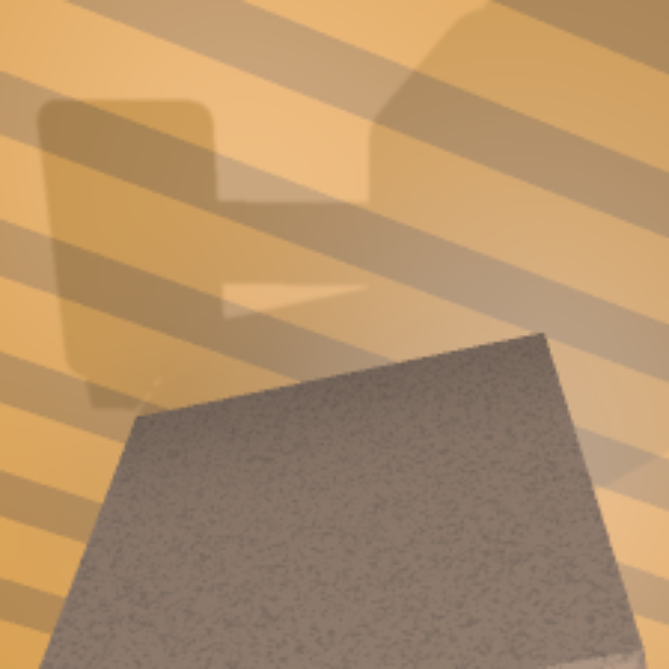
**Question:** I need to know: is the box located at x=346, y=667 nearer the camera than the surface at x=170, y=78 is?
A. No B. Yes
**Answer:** B

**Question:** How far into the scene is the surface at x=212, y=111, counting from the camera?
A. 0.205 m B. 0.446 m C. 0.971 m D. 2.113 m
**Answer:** A

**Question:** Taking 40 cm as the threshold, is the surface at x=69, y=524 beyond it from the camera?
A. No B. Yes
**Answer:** A

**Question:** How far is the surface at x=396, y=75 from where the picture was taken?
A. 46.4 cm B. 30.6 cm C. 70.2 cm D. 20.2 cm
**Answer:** D

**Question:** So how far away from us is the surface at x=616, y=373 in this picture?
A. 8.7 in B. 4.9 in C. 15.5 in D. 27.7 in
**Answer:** A

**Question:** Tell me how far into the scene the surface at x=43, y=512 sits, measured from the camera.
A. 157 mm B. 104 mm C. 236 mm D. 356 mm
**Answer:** C

